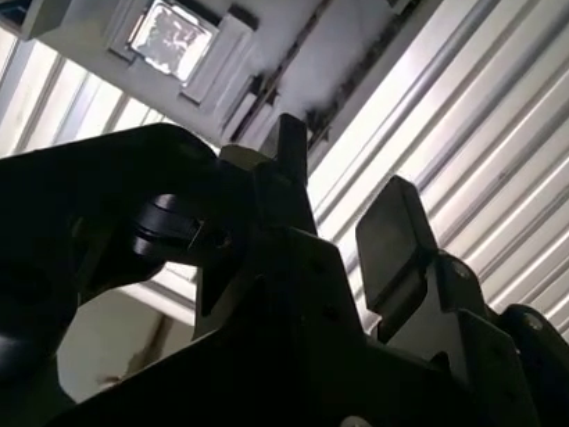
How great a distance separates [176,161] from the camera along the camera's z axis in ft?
0.341

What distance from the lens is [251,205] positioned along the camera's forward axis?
106 millimetres

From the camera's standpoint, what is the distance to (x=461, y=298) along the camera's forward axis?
0.109 meters

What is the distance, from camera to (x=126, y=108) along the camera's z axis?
32.4cm

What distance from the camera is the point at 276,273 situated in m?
0.087

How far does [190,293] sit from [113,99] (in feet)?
0.472

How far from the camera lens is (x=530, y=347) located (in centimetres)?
10.4

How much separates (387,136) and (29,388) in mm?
276

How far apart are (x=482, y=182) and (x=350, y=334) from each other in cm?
27.8

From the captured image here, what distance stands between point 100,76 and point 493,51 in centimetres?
21.7

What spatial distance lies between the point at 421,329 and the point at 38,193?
72mm

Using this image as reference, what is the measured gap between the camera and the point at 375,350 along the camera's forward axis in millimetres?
79

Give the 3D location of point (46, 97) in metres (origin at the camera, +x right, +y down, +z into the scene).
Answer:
(-0.138, -0.067, 0.324)

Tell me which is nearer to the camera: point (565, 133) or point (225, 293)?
point (225, 293)

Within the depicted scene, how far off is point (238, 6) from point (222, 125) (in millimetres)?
66

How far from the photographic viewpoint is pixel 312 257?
91 mm

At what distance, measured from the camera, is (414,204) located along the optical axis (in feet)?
0.457

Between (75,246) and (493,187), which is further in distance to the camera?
(493,187)

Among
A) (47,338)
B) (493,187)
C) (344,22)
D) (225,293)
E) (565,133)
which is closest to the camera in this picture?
(47,338)

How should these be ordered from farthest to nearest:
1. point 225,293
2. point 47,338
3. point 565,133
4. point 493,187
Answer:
1. point 493,187
2. point 565,133
3. point 225,293
4. point 47,338

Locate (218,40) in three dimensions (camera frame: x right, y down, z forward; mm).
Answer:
(-34, -89, 283)

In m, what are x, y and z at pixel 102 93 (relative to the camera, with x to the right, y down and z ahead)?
(-0.105, -0.069, 0.320)
